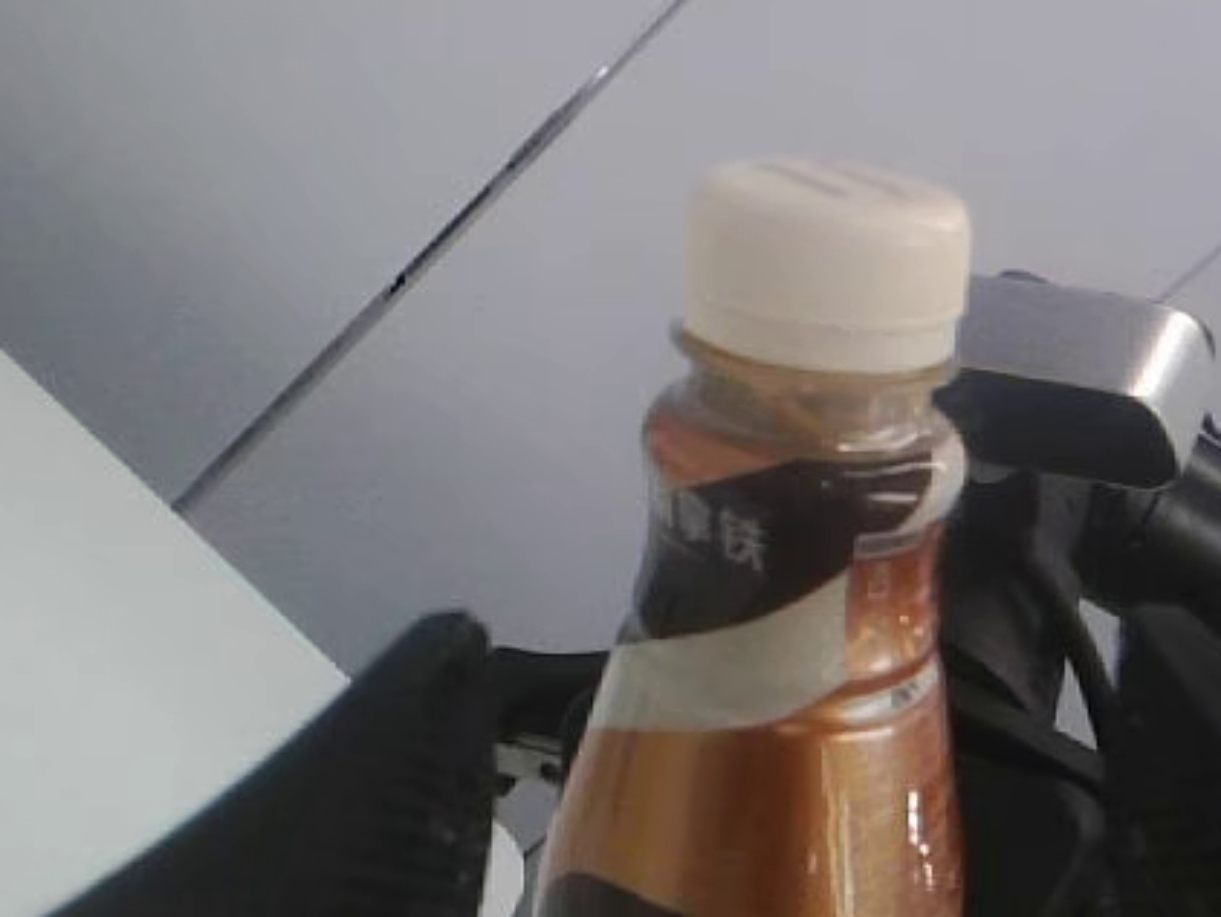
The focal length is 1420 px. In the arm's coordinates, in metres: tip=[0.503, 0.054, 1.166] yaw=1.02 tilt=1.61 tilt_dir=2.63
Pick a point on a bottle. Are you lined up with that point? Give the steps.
Bottle: at (788, 733)
Going straight down, the gripper lands: below the picture
Gap right in the picture ~ 0.011 m
Gap up in the picture ~ 0.023 m
Picture right, in the arm's axes = (cos(yaw), sin(yaw)) = (cos(1.02), sin(1.02)) = (0.523, 0.852)
Picture up, in the arm's axes = (-sin(yaw), cos(yaw)) = (-0.852, 0.523)
Move = gap right * picture right + gap up * picture up = 0.011 * (0.523, 0.852) + 0.023 * (-0.852, 0.523) = (-0.014, 0.021) m
Goal = tip + move = (0.503, 0.054) + (-0.014, 0.021) = (0.489, 0.075) m
Distance to move = sqrt((-0.014)**2 + 0.021**2) = 0.025 m
Lined up (within 0.02 m)? 0.025 >= 0.02, so no
